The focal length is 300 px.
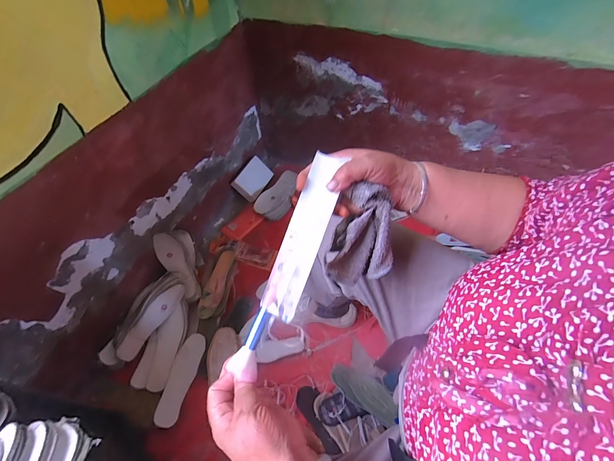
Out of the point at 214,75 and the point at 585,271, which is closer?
the point at 585,271

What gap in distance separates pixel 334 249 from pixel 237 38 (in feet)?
2.727

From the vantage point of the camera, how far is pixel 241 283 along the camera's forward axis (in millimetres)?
917

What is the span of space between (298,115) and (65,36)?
2.260 feet

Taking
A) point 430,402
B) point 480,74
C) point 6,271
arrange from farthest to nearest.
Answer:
1. point 480,74
2. point 6,271
3. point 430,402

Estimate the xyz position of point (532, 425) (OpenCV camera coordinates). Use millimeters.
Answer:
(151, 130, 204)

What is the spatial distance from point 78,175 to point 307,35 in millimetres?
694

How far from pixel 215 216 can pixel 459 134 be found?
83.5 cm

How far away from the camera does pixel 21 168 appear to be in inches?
20.63

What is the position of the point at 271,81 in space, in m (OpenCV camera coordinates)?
(-0.120, -0.497, 1.019)

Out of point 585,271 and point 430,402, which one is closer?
point 585,271

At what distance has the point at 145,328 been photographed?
2.667ft

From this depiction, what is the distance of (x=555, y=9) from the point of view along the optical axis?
1.988ft

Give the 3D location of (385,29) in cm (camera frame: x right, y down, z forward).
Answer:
(19.7, -50.6, 76.7)

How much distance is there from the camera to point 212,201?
109.7 cm

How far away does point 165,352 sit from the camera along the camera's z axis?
2.666ft

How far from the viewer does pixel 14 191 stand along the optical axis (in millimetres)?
520

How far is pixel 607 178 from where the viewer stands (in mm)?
243

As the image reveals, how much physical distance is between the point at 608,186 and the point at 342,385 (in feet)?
2.206

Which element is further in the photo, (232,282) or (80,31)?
(232,282)

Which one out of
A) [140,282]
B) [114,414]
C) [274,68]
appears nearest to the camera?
[114,414]

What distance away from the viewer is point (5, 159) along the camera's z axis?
50.0 centimetres

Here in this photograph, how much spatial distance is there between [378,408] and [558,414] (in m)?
0.615
